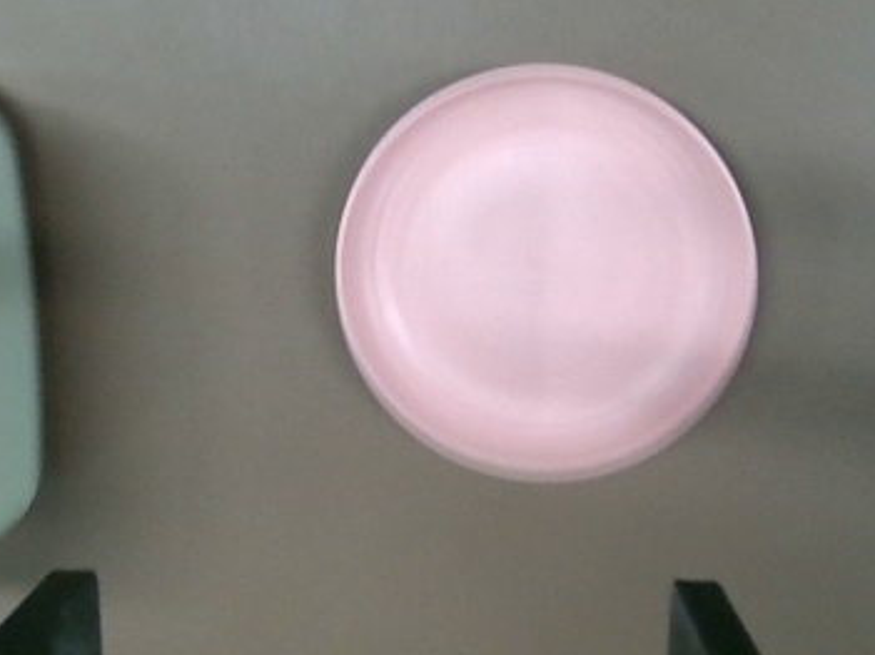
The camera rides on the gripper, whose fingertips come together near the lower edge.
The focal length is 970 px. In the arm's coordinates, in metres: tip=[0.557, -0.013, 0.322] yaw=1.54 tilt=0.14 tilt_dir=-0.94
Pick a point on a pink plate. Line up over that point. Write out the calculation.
Pink plate: at (547, 270)
Spot straight below the gripper: (496, 278)
Error right in the image: about 0.025 m
Error up in the image: about 0.004 m
Image right, in the arm's axes = (cos(yaw), sin(yaw)) = (cos(1.54), sin(1.54)) = (0.031, 1.000)
Image up, in the arm's axes = (-sin(yaw), cos(yaw)) = (-1.000, 0.031)
Move = error right * image right + error up * image up = 0.025 * (0.031, 1.000) + 0.004 * (-1.000, 0.031) = (-0.003, 0.025) m
Target = tip + move = (0.557, -0.013) + (-0.003, 0.025) = (0.554, 0.012) m
Length of the move = sqrt((-0.003)^2 + 0.025^2) = 0.025 m
Lined up before moving (within 0.02 m)? 0.025 >= 0.02, so no
